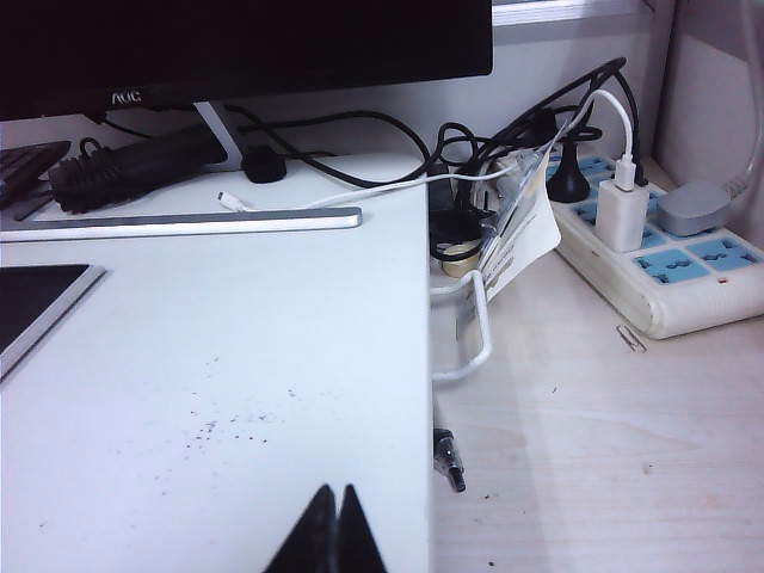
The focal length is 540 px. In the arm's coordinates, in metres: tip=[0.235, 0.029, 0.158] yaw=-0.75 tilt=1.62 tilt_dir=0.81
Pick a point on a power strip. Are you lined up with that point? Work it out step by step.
Power strip: at (669, 251)
Spot straight below the gripper: below the picture
Error right in the picture ≈ 0.184 m
Error up in the picture ≈ 0.272 m
Picture right, in the arm's axes = (cos(yaw), sin(yaw)) = (cos(-0.75), sin(-0.75)) = (0.732, -0.682)
Picture up, in the arm's axes = (-sin(yaw), cos(yaw)) = (0.682, 0.732)
Move = error right · picture right + error up · picture up = 0.184 · (0.732, -0.682) + 0.272 · (0.682, 0.732) = (0.320, 0.074) m
Target = tip + move = (0.235, 0.029) + (0.320, 0.074) = (0.555, 0.103) m
Distance to move = √(0.320² + 0.074²) = 0.328 m
Lined up (within 0.02 m)? 0.328 ≥ 0.02, so no
